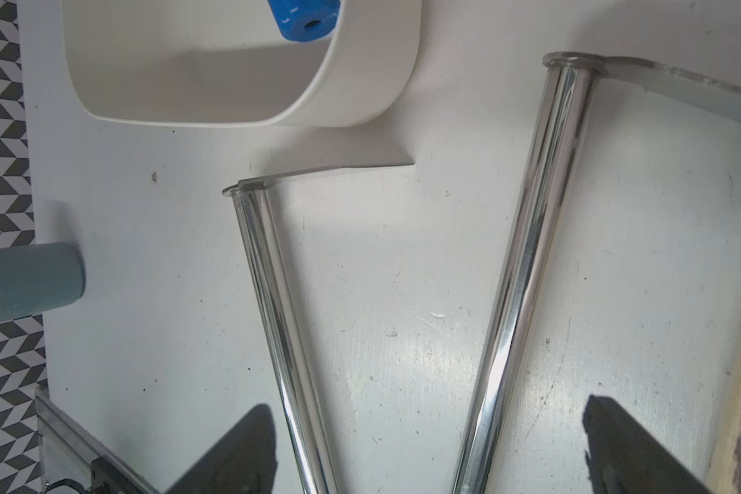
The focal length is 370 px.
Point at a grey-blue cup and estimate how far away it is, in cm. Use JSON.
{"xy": [31, 280], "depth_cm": 40.5}
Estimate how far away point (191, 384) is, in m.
0.348
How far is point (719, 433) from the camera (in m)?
0.150
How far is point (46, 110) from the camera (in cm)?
46.1
